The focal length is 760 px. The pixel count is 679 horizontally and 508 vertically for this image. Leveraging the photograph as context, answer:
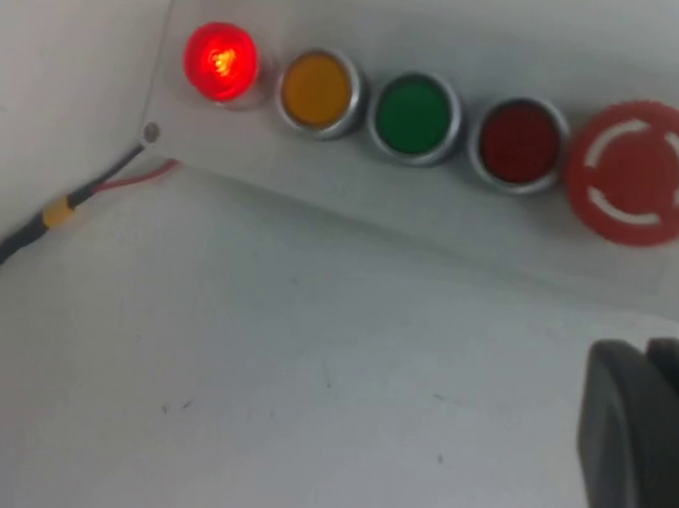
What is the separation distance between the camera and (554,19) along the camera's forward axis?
299 mm

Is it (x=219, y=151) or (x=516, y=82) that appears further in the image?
(x=219, y=151)

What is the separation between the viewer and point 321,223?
32.9 centimetres

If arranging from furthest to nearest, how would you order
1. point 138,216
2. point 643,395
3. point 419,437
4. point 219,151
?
point 138,216 → point 419,437 → point 219,151 → point 643,395

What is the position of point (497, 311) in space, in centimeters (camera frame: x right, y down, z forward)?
(6.3, 2.3, 30.4)

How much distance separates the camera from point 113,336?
36.0cm

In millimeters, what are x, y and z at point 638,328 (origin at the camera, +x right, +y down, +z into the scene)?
(113, 28, 287)

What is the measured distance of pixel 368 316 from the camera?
32.1 centimetres

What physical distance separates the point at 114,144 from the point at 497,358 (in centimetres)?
20.3

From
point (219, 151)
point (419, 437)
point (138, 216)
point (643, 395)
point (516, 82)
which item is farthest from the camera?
point (138, 216)

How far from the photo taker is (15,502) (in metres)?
0.376

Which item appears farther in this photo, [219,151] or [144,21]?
[144,21]

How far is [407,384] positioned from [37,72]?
0.238 meters

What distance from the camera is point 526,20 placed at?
0.302m

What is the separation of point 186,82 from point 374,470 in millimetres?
174

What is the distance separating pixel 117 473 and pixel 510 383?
0.188 m

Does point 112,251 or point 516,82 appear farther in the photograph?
point 112,251

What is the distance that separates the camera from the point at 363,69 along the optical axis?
254mm

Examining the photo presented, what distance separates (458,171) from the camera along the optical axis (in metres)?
0.242

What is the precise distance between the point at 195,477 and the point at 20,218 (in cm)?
15.4

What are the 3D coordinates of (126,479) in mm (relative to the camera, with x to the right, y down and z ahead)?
(-99, 105, 356)

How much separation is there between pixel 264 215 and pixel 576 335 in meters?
0.142

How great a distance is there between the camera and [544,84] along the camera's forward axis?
0.768 feet
